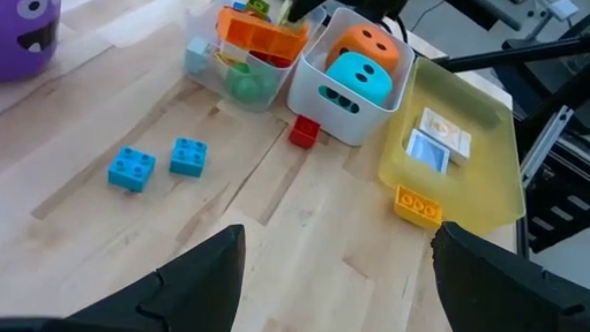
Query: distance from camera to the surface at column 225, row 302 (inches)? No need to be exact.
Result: 3 inches
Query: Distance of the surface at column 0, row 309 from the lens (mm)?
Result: 269 millimeters
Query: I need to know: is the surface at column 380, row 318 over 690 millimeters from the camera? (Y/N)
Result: N
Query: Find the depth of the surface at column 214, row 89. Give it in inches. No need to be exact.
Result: 19 inches
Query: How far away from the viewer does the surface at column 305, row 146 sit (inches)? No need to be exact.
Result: 19 inches
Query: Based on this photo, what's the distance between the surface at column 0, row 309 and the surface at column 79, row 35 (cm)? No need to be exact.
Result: 32 centimeters
